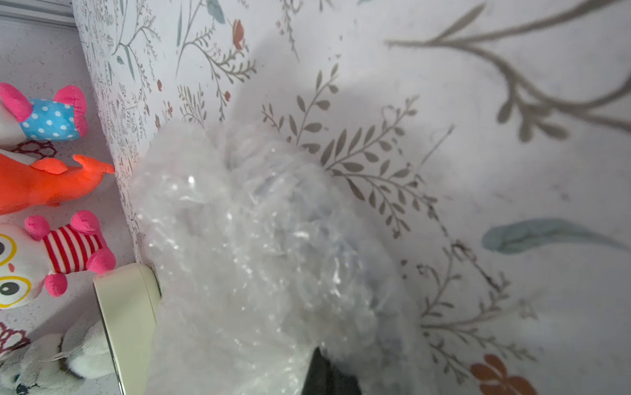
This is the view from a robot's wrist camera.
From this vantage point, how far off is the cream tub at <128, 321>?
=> 0.407 metres
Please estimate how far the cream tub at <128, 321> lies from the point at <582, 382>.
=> 0.492 metres
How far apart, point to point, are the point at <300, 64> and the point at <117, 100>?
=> 0.405 metres
